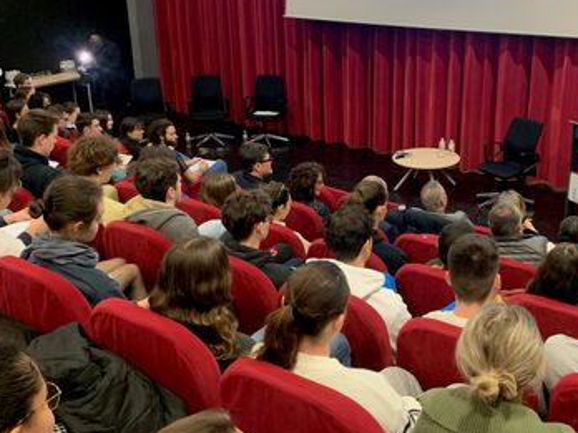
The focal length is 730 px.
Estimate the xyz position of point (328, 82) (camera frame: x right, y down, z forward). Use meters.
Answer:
(0.46, -1.58, 8.50)

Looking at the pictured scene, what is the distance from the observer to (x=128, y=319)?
2185 mm

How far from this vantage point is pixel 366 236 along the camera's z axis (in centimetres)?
299

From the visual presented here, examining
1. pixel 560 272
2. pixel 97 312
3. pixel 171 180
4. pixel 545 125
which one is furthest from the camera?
pixel 545 125

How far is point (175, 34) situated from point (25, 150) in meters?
5.74

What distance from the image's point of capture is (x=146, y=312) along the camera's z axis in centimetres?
222

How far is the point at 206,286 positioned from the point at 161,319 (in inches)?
7.3

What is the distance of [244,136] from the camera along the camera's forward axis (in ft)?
29.3

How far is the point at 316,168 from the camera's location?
453 cm

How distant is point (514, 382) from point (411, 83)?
636 cm

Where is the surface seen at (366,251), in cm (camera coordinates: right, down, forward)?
(33, 15, 305)

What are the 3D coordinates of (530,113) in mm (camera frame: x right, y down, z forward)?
(2351, -1001, 6934)

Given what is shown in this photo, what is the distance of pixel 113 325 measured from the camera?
2246 millimetres

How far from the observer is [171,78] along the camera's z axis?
33.7ft

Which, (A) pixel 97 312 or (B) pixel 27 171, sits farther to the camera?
(B) pixel 27 171

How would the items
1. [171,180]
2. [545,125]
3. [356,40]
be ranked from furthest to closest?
[356,40] > [545,125] > [171,180]

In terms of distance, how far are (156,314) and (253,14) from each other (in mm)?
7179

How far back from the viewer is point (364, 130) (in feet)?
27.8

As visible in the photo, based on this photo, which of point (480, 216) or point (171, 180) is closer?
point (171, 180)

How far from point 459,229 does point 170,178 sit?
4.73 ft

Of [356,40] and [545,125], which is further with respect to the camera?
[356,40]

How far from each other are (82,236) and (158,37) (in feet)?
25.6

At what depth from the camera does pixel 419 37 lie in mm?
7530
